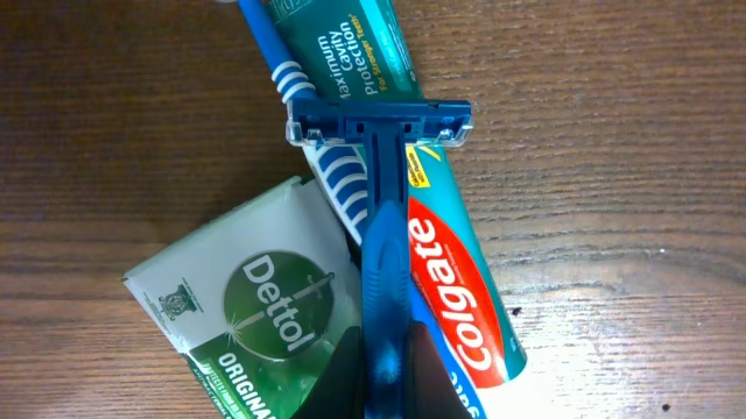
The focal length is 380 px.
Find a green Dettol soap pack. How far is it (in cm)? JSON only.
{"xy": [247, 290], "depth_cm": 8.9}
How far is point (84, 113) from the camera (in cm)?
11.4
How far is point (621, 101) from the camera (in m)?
0.11
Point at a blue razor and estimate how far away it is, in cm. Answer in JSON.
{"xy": [387, 126], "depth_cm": 8.4}
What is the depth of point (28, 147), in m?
0.12
